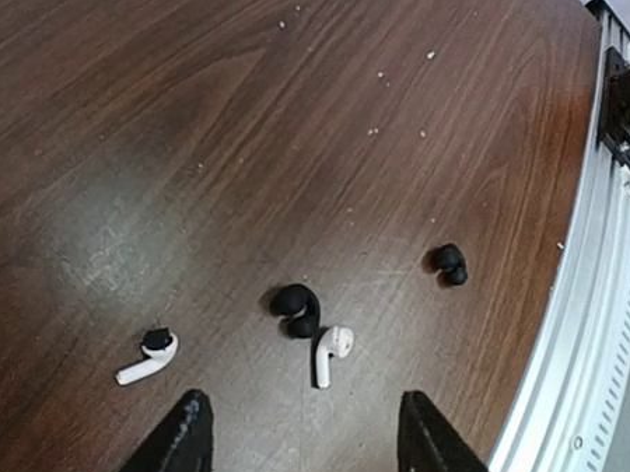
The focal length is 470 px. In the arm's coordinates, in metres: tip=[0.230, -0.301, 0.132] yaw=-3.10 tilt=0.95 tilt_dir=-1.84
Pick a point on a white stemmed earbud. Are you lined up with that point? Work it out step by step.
White stemmed earbud: at (336, 343)
Spot straight below the gripper: (200, 396)
Error right in the image: about 0.063 m
Error up in the image: about 0.027 m
Image right, in the arm's axes = (cos(yaw), sin(yaw)) = (cos(-3.10), sin(-3.10)) = (-0.999, -0.042)
Image up, in the arm's axes = (-sin(yaw), cos(yaw)) = (0.042, -0.999)
Move = error right * image right + error up * image up = 0.063 * (-0.999, -0.042) + 0.027 * (0.042, -0.999) = (-0.062, -0.030) m
Goal = tip + move = (0.230, -0.301) + (-0.062, -0.030) = (0.168, -0.331) m
Distance to move = sqrt((-0.062)^2 + (-0.030)^2) = 0.069 m
Lined up (within 0.02 m)? 0.069 >= 0.02, so no
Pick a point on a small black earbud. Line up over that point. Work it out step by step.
Small black earbud: at (448, 261)
Spot straight below the gripper: (200, 396)
Error right in the image: about 0.140 m
Error up in the image: about 0.077 m
Image right, in the arm's axes = (cos(yaw), sin(yaw)) = (cos(-3.10), sin(-3.10)) = (-0.999, -0.042)
Image up, in the arm's axes = (-sin(yaw), cos(yaw)) = (0.042, -0.999)
Move = error right * image right + error up * image up = 0.140 * (-0.999, -0.042) + 0.077 * (0.042, -0.999) = (-0.137, -0.083) m
Goal = tip + move = (0.230, -0.301) + (-0.137, -0.083) = (0.093, -0.384) m
Distance to move = sqrt((-0.137)^2 + (-0.083)^2) = 0.160 m
Lined up before the move (within 0.02 m)? 0.160 >= 0.02, so no
